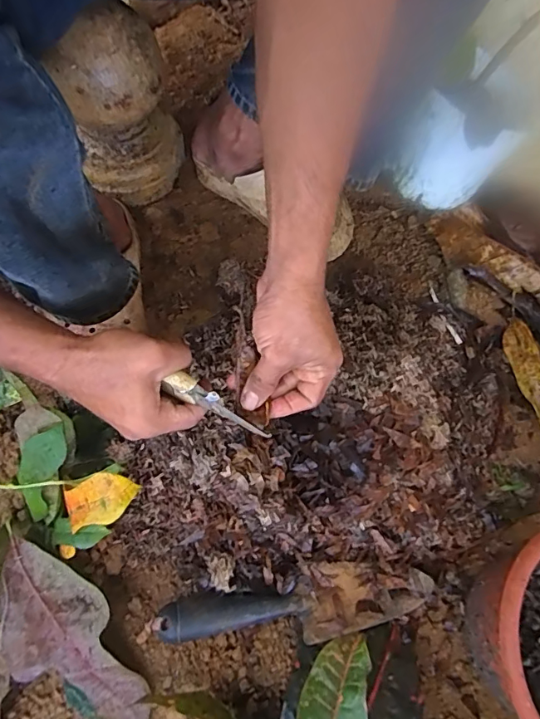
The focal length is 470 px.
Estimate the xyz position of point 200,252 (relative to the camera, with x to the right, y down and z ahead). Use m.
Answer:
(-0.087, -0.135, 0.592)

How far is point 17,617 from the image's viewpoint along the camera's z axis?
420 mm

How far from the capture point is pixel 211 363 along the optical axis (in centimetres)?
46.4

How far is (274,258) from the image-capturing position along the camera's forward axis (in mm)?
355

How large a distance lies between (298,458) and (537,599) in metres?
0.225

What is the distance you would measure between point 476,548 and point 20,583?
1.503 ft

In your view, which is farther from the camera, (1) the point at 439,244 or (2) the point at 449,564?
(1) the point at 439,244

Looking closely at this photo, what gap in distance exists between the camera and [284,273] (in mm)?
349

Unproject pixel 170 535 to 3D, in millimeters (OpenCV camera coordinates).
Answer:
(-99, 176, 468)

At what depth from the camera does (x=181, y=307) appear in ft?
1.866

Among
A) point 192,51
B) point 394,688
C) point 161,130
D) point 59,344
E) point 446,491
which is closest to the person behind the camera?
point 59,344

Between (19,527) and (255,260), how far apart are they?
0.400 metres

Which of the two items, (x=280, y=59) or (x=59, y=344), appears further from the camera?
(x=59, y=344)

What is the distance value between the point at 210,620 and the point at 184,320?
31.9 centimetres

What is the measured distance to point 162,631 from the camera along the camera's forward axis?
0.419 metres

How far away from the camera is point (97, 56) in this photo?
0.453 meters

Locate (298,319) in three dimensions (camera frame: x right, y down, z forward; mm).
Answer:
(21, -30, 349)

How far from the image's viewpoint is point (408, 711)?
405 mm

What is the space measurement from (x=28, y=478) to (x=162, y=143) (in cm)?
41.6

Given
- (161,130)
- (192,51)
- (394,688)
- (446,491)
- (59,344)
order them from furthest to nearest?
(192,51)
(161,130)
(446,491)
(394,688)
(59,344)

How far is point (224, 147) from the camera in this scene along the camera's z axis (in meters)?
0.551

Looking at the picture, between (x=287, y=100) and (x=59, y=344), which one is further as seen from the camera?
(x=59, y=344)

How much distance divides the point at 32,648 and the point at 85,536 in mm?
103
